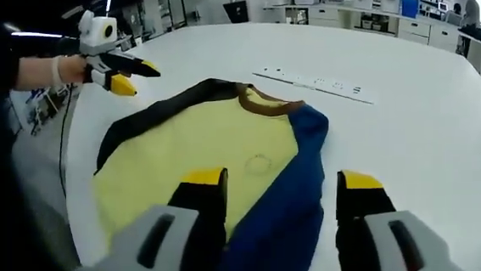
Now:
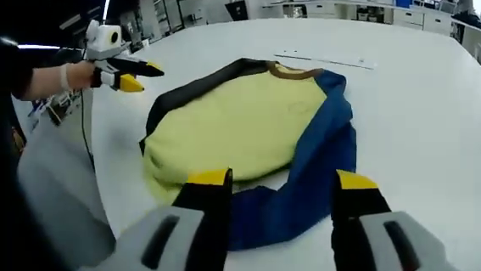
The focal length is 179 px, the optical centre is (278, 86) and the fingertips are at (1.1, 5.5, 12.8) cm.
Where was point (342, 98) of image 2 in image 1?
[317, 157]
